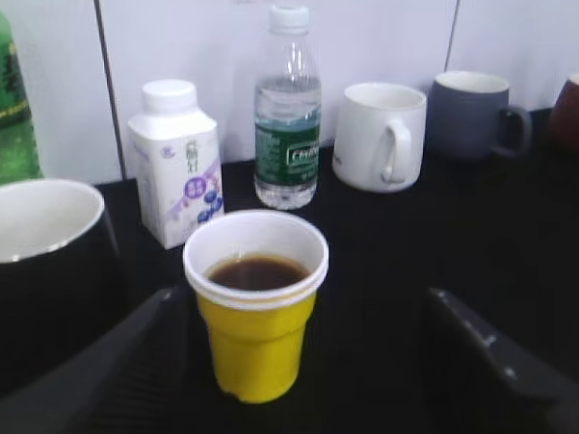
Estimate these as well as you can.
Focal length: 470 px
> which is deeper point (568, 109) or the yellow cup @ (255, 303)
point (568, 109)
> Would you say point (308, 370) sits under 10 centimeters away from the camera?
no
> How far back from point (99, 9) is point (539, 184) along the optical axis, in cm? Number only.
9.3
